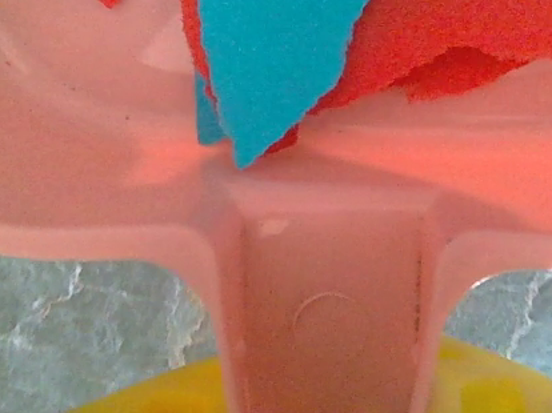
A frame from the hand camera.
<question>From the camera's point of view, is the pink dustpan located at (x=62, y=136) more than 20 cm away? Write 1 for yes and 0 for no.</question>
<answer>0</answer>
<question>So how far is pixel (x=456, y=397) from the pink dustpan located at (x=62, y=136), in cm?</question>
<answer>about 6.7 cm</answer>
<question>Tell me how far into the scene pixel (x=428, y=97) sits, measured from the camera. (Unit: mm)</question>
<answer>about 74 mm</answer>
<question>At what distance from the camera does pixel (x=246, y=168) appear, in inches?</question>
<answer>about 2.8 in</answer>
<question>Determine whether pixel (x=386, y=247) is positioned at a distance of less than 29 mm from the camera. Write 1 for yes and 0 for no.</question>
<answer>0</answer>
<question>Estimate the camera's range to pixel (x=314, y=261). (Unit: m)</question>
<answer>about 0.063 m</answer>
